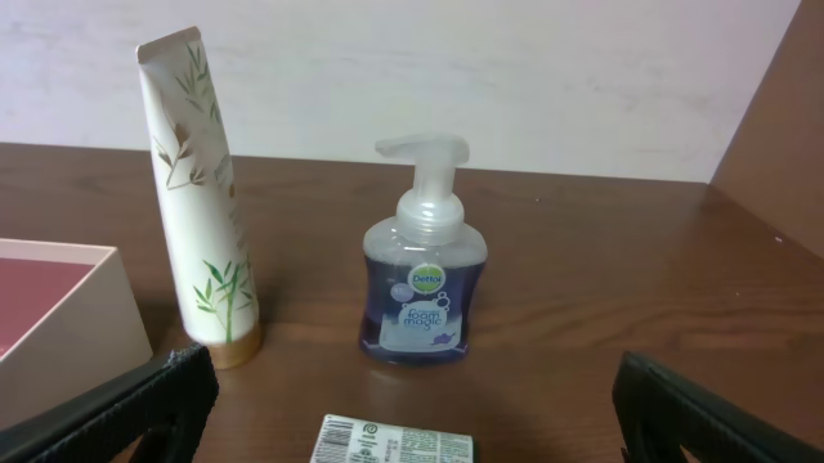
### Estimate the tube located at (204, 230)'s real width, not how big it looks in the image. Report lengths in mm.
41 millimetres.

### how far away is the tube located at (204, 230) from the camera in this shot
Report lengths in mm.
234 millimetres.

